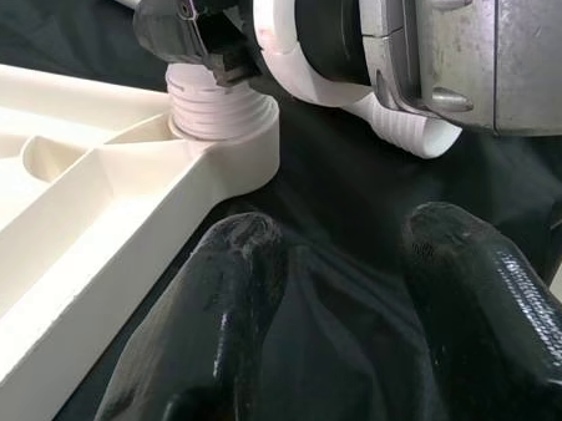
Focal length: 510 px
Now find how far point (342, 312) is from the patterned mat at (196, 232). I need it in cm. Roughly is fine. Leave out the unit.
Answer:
not in view
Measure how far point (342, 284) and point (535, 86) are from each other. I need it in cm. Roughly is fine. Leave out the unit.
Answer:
14
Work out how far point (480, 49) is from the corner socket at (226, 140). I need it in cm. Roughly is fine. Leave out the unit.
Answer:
15
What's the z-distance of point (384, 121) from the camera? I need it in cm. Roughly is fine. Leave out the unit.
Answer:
27
